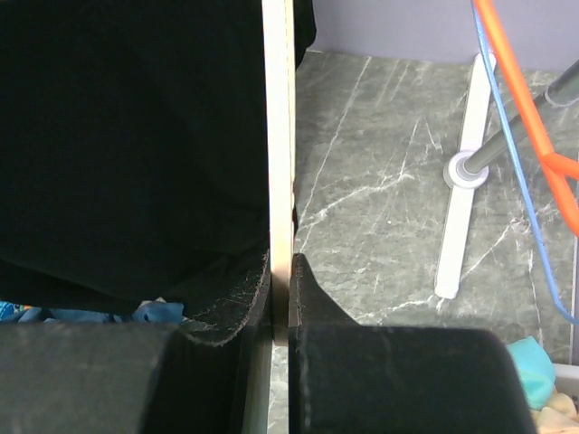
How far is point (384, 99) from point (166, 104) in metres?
0.368

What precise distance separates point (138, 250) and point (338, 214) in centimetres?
28.7

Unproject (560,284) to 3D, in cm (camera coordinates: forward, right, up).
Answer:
(50.4, 37.9, -9.9)

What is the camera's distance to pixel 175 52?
289 mm

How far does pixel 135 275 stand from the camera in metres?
0.431

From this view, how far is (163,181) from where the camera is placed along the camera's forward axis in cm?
40.0

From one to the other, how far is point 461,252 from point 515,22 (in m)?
0.322

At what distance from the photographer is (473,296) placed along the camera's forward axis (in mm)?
513

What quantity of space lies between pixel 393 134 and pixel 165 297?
1.427 feet

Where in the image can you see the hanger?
(279, 127)

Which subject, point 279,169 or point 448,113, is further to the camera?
point 448,113

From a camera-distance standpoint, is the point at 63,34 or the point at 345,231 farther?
the point at 345,231

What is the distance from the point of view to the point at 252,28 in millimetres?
332

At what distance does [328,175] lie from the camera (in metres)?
0.561

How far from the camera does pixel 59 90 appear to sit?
24.4 centimetres

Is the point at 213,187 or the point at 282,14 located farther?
the point at 213,187

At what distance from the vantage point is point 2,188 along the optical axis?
0.252 m

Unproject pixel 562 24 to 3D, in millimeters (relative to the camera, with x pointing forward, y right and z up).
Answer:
(467, 352, 252)
